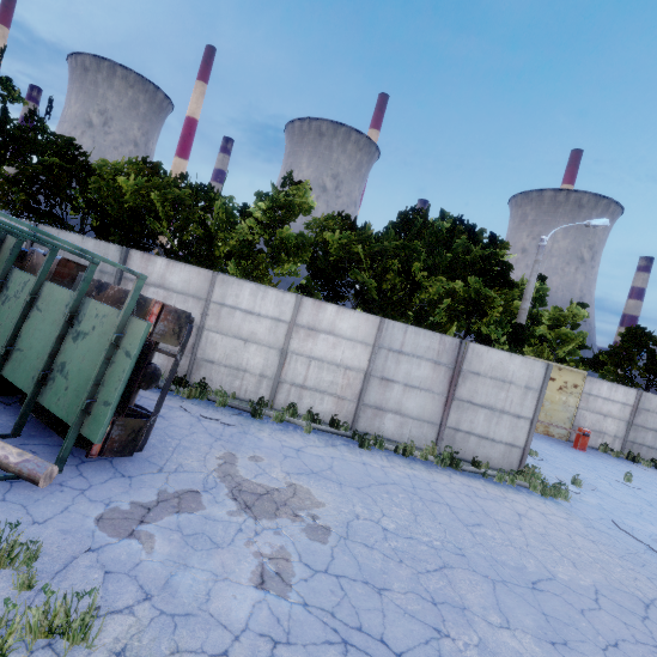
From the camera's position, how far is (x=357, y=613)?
5065 mm

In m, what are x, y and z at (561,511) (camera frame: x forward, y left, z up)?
(10.91, -6.19, -4.85)

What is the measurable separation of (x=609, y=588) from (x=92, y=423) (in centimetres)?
960

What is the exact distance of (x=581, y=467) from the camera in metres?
16.8

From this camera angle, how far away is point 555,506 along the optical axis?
11.1m

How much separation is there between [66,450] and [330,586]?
4433 millimetres

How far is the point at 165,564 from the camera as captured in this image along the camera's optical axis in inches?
190

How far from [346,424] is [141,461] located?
645 centimetres

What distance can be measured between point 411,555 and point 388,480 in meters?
2.81

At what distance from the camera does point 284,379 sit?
1227 centimetres

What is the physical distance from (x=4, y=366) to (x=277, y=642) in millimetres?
7013

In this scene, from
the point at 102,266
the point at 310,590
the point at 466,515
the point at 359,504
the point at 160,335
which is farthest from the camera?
the point at 102,266

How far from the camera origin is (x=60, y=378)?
6.48 meters

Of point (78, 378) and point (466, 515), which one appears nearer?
point (78, 378)

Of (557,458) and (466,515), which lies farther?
(557,458)

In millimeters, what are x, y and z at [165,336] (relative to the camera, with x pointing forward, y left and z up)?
(6823, 2971, -144)

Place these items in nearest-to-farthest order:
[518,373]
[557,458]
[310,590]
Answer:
[310,590] < [518,373] < [557,458]

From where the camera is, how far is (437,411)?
1272 centimetres

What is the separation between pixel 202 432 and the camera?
899cm

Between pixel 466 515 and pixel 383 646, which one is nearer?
pixel 383 646

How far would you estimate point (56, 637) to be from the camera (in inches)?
141

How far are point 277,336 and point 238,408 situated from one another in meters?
2.46

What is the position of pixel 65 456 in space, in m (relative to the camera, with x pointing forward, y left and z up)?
(5.89, 4.13, -1.99)
